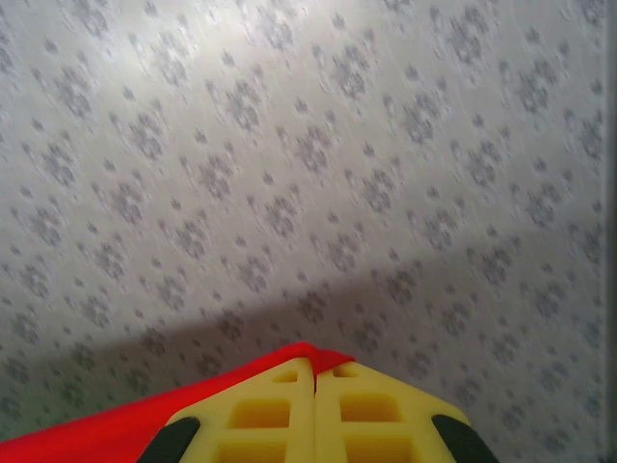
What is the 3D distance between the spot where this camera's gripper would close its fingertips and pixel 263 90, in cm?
35.2

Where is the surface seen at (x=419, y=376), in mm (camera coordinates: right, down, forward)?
(154, 203, 526)

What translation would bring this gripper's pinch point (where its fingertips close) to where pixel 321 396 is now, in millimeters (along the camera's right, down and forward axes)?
(1, -5, -23)

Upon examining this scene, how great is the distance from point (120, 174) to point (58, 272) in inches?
6.85

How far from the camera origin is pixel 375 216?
0.437 meters

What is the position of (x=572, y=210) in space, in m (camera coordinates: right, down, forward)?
(0.296, -0.024, 0.421)

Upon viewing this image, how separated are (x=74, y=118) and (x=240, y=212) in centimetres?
20.8

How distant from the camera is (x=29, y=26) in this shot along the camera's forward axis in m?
0.378

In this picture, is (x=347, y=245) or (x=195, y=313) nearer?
(x=347, y=245)

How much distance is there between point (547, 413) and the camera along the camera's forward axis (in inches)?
21.29

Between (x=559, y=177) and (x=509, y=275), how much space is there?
0.126 m

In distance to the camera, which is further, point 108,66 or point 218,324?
point 218,324

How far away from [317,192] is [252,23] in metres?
0.183

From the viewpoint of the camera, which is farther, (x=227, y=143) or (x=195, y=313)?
(x=195, y=313)

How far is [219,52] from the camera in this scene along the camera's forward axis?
0.378 m

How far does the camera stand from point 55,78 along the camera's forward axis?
397mm

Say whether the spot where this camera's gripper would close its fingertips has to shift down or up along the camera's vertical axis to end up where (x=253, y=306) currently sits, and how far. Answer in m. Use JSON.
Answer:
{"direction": "down", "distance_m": 0.062}

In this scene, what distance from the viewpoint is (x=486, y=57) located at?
36.6 cm

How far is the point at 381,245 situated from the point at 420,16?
24.2 cm

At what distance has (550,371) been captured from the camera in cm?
51.1

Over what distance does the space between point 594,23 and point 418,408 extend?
0.440m

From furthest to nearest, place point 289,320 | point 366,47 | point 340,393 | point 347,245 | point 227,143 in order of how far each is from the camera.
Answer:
point 289,320
point 347,245
point 227,143
point 366,47
point 340,393

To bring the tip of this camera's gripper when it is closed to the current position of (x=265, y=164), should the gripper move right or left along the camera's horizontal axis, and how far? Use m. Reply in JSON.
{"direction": "left", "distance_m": 0.050}

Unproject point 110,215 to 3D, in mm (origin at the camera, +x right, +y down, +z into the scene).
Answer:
(-243, -20, 455)

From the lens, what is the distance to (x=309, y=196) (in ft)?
1.418

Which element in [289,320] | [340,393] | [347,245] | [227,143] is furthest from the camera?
[289,320]

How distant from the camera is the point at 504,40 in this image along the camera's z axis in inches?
14.14
